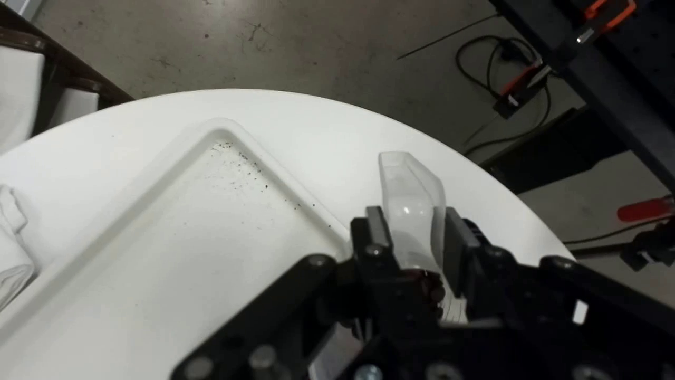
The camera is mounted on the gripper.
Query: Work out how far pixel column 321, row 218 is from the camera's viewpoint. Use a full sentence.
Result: The z-distance from the camera to pixel column 321, row 218 is 40.7 cm.
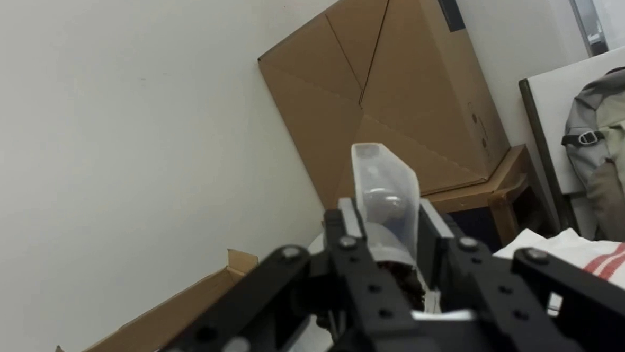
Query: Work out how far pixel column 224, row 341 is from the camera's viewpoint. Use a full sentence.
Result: The z-distance from the camera to pixel column 224, row 341 is 8.6 cm.
